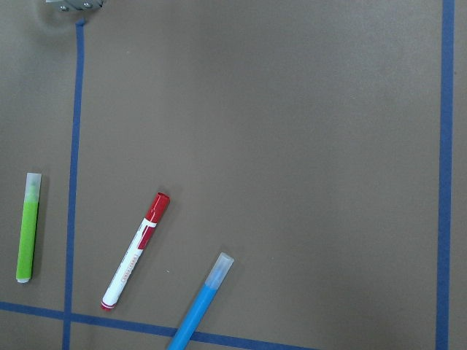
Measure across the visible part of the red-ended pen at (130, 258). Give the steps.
True size ≈ 14.4 cm
Edges: (104, 309), (164, 194)
Apparent size = √((164 − 104)² + (309 − 194)²) = 130 px
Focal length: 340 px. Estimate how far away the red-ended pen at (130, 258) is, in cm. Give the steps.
Depth = focal length × true size ÷ apparent size = 340 × 14.4 ÷ 130 = 37.7 cm
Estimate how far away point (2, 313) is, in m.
0.421
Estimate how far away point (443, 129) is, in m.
0.309
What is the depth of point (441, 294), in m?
0.302
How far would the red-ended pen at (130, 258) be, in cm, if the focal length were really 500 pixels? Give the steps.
Depth = focal length × true size ÷ apparent size = 500 × 14.4 ÷ 130 = 55.4 cm
